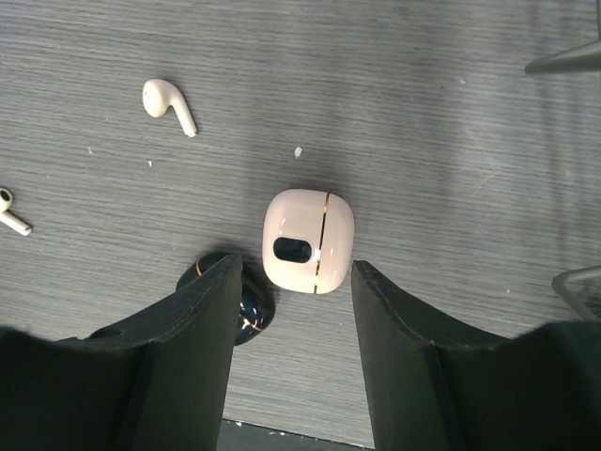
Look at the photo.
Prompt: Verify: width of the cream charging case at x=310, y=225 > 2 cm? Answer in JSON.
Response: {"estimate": true}

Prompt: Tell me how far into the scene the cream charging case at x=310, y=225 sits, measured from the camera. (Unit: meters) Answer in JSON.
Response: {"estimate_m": 0.172}

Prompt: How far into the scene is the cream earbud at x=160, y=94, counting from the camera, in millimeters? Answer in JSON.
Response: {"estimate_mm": 173}

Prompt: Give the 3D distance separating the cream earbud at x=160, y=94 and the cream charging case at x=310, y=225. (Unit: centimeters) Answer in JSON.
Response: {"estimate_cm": 9.4}

